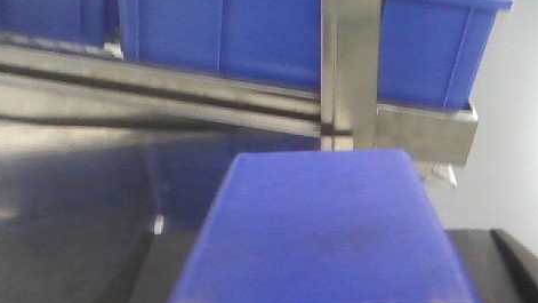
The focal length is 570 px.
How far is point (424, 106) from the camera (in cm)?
73.1
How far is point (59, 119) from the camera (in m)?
0.700
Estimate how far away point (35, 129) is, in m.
0.676
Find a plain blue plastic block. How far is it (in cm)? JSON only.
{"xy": [323, 294], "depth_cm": 7.5}
